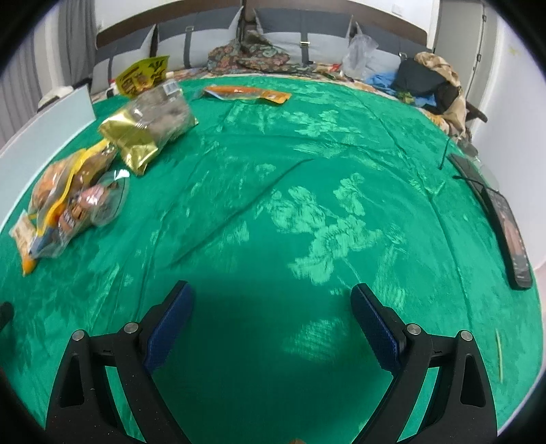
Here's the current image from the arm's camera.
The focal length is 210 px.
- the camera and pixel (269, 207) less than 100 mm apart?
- no
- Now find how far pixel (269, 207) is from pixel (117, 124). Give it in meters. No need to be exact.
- Around 0.17 m.
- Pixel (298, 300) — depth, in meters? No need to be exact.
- Somewhere near 0.12 m.
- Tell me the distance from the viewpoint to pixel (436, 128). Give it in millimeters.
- Roughly 356 mm from the viewpoint.
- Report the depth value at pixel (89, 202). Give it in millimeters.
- Depth: 124 mm.
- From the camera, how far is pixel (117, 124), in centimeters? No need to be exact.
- I'd say 14 cm.
